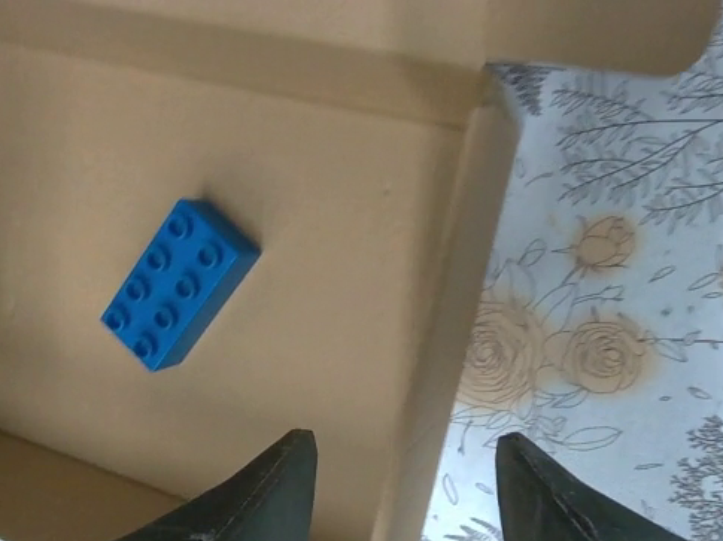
Does a 8 cm opening suffice to grasp the small blue brick across its width? Answer yes or no.
yes
I need the length of the small blue brick. Reply in plain English.
around 6.5 cm
Which of the box and the small blue brick is at the front, depth-wise? Reply in plain English.
The small blue brick is closest.
Find the distance between the small blue brick near 199,260 and the box near 5,119. Reply in plain English.
Close to 12.3 cm.
